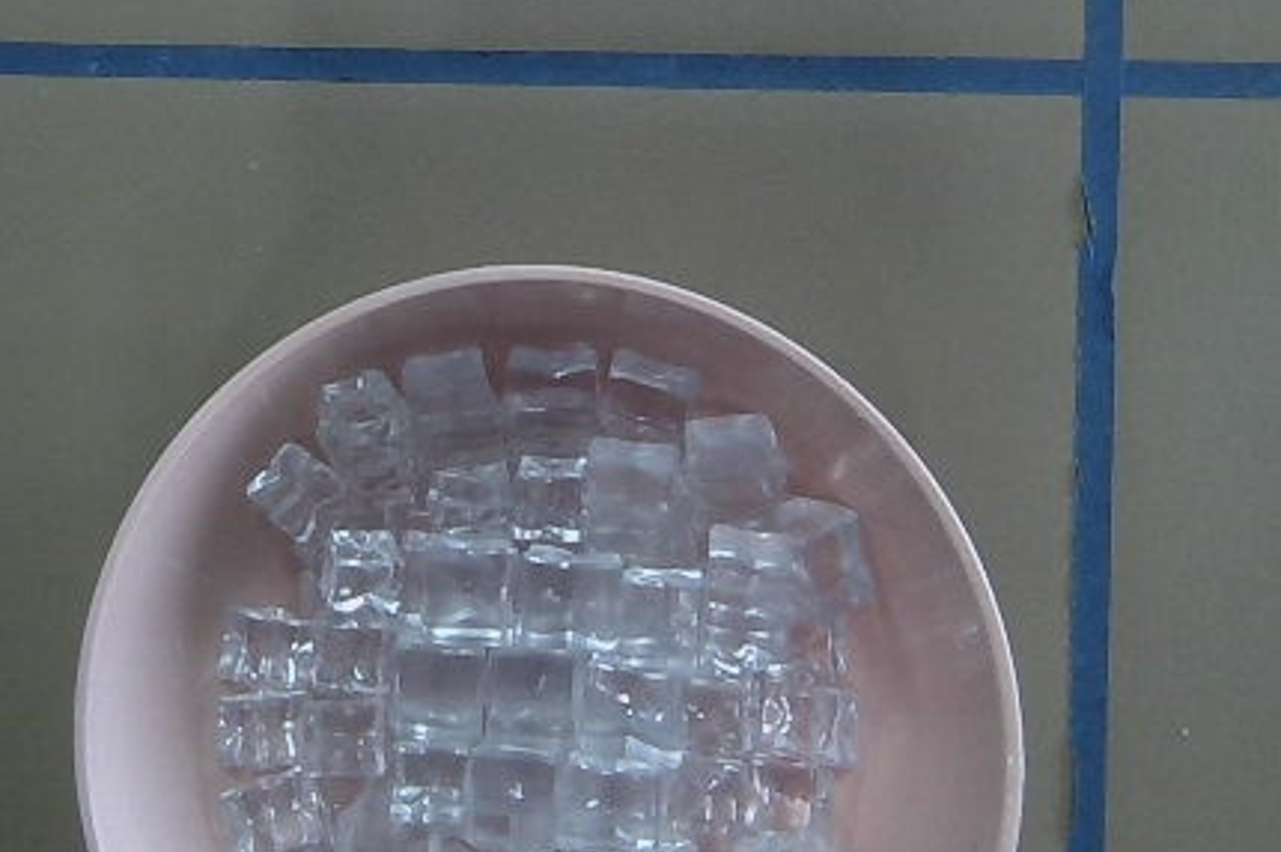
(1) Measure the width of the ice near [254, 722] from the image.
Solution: 20 millimetres
